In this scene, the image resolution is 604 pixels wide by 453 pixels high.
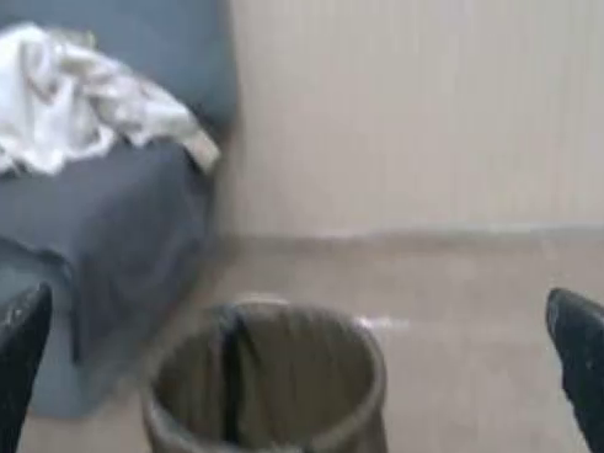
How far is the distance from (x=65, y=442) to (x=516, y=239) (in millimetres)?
1118

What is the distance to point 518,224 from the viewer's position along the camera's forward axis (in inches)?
63.47

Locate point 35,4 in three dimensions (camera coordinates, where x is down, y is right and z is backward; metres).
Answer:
(-0.406, -0.650, -1.453)

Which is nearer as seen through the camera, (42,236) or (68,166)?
(42,236)

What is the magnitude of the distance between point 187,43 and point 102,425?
2.457ft

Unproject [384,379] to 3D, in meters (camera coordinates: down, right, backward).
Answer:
(0.111, 0.078, -0.584)

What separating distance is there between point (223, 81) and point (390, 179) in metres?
0.469

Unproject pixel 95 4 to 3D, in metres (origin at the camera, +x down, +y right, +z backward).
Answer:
(-0.396, -0.494, -1.441)

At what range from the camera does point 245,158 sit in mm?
1657

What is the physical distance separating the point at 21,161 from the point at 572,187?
1285 millimetres

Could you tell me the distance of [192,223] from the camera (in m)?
1.357

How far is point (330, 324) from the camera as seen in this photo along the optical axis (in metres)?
0.687

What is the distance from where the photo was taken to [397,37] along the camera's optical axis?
5.062ft

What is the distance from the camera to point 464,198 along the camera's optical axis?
1613mm

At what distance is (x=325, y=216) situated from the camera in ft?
5.469

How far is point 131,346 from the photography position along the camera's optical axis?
1159 millimetres

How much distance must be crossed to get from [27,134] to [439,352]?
90.3 centimetres

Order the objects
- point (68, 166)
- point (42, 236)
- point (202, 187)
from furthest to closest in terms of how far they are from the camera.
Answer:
point (202, 187) → point (68, 166) → point (42, 236)

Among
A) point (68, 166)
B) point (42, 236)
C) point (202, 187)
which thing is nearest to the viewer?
point (42, 236)

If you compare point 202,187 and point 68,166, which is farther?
point 202,187

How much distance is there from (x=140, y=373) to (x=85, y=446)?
207 millimetres

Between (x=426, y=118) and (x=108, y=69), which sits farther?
(x=426, y=118)

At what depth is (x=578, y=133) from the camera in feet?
5.078
